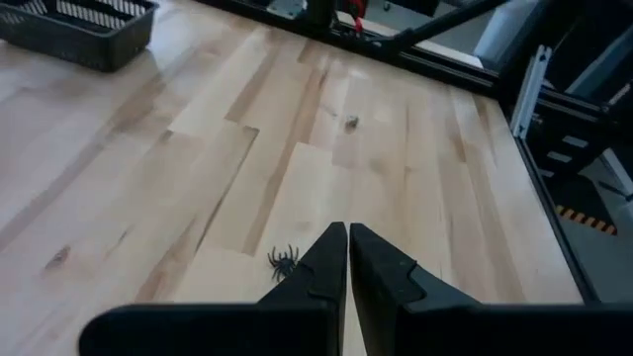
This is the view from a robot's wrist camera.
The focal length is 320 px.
Of the two, the spot at <400, 290> and the spot at <245, 225>, which one is farther back?
Answer:
The spot at <245, 225>
Estimate the camera's range to the spot at <403, 169>.
Answer:
38.2 centimeters
Please report the distance between the lens and the spot at <131, 75>.
Answer:
37.4 centimeters
Q: distance between the spot at <131, 75> and the spot at <190, 96>?
Answer:
7.5 centimeters
what is distance of the spot at <190, 96> to the camera
Answer:
37.5 centimeters
quick check: the spot at <503, 311> or the spot at <250, 222> closer to cam?
Answer:
The spot at <503, 311>
Work out how far the spot at <250, 222> is from the spot at <245, 225>.
Answer:
0.6 centimeters
